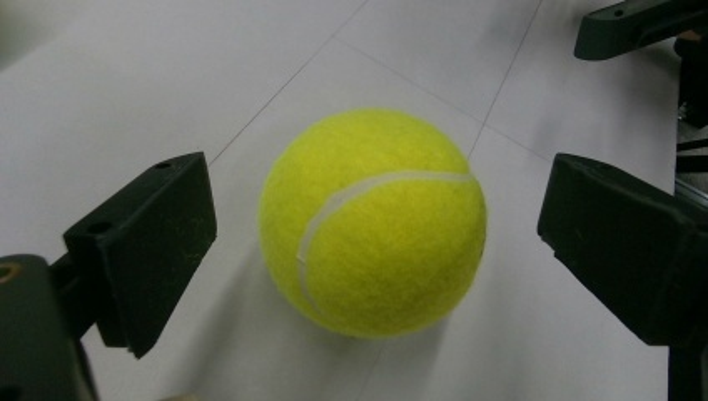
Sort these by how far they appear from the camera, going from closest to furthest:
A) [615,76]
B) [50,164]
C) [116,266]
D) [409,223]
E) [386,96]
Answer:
[116,266]
[409,223]
[50,164]
[386,96]
[615,76]

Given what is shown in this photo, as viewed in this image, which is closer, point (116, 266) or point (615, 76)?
point (116, 266)

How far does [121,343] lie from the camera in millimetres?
65

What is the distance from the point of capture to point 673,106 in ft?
0.771

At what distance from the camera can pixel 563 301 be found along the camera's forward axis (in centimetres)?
15.2

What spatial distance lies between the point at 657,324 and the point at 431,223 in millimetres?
44

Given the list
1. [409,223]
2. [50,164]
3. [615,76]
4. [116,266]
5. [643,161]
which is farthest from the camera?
[615,76]

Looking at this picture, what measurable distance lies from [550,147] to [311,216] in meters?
0.161

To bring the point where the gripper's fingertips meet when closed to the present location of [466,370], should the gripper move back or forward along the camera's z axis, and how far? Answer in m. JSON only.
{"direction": "forward", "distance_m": 0.023}

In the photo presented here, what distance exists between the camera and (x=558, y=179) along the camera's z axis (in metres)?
0.087

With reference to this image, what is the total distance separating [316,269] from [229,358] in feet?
0.181

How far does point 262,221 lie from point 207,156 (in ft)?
0.208

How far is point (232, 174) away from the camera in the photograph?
0.143 m

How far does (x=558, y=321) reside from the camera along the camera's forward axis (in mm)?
147

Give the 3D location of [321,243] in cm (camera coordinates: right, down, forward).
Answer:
(-0.7, 1.0, 8.3)

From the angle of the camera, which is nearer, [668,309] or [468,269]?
[668,309]

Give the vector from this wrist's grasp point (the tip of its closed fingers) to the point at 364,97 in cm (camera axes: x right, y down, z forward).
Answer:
(0.1, -4.6, 7.0)

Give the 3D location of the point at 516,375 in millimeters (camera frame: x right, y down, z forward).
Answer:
(60, 65, 133)

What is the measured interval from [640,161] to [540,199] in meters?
0.081

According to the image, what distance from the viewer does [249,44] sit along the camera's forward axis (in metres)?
0.176

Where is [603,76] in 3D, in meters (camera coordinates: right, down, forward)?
(0.163, -0.081, 0.234)

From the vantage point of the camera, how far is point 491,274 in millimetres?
150

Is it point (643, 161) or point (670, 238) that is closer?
point (670, 238)

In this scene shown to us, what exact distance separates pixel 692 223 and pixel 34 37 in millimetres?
222

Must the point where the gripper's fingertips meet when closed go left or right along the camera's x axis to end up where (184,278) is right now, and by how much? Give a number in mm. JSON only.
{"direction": "left", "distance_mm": 43}

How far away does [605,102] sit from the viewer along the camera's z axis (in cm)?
22.1

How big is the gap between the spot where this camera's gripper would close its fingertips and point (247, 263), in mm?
55
